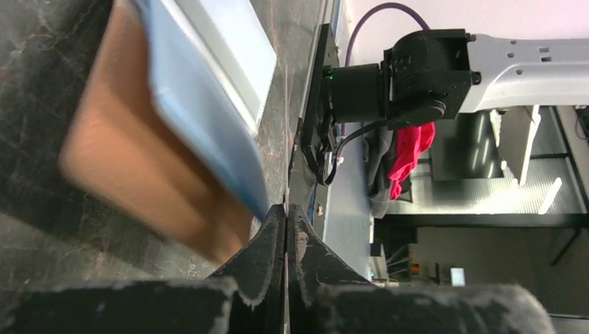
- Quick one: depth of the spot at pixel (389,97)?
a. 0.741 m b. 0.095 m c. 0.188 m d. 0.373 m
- d
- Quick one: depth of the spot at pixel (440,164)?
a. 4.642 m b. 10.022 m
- a
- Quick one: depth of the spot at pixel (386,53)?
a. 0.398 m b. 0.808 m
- a
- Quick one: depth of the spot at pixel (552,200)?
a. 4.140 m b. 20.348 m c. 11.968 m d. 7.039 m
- a
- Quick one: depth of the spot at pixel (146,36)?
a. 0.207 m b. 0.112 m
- b
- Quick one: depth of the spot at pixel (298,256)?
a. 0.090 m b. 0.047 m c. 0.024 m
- a
